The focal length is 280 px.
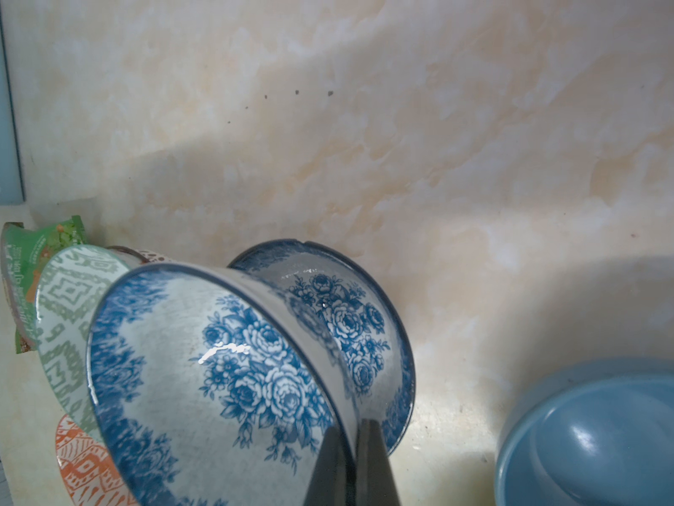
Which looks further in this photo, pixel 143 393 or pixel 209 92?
pixel 209 92

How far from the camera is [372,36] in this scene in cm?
16.5

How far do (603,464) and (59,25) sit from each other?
1.660 feet

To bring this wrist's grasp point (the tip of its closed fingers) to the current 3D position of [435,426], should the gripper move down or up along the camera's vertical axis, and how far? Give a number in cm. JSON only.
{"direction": "down", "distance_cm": 5.0}

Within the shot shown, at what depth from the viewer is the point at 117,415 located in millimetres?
121

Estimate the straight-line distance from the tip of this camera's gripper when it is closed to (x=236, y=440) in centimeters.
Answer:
6.7

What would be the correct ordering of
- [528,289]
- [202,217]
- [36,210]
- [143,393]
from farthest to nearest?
[36,210] → [202,217] → [528,289] → [143,393]

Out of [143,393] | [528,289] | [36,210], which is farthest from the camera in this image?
[36,210]

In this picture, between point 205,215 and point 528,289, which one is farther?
point 205,215

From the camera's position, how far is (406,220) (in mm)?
170

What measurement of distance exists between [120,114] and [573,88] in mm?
328

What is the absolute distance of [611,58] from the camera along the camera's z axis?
12.7cm

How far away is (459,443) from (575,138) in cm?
17.0

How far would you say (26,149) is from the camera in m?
0.316

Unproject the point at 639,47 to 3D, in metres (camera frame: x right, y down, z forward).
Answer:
(0.130, -0.082, 0.123)

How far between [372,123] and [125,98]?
0.737 feet

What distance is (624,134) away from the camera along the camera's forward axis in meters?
0.128

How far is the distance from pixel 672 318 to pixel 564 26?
135 millimetres

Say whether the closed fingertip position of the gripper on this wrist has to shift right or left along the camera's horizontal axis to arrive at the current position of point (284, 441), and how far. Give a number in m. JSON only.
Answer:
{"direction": "left", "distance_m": 0.026}

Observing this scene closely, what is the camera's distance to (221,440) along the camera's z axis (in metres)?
0.130

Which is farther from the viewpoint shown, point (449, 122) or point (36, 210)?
point (36, 210)

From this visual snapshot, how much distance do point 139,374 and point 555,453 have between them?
213mm

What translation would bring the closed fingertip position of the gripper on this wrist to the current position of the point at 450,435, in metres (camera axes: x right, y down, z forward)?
(0.070, 0.054, 0.082)

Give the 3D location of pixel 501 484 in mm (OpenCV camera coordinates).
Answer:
(75, 98, 124)

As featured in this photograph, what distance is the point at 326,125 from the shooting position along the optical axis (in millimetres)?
182

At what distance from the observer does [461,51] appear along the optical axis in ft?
0.488

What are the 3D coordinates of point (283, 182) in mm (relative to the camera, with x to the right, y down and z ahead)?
(-37, -45, 199)
